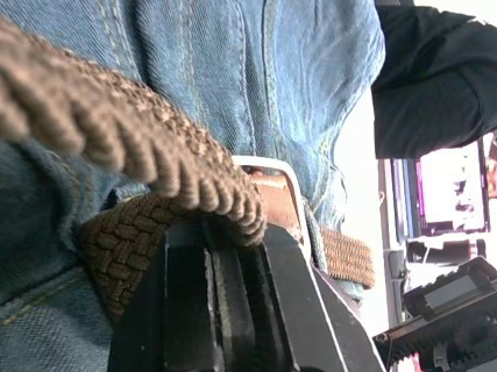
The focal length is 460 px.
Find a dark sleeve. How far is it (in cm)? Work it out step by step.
Location: (446, 79)
Edge pixels: (456, 145), (462, 15)
Span in pixels = √((462 - 456)² + (145 - 15)²) = 130 px
Real span ≈ 24.0 cm
Distance = focal length × real span / span in pixels = 460 × 24.0 / 130 = 84.9 cm
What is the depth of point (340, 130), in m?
0.37
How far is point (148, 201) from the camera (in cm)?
10.4
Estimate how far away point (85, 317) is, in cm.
11.0
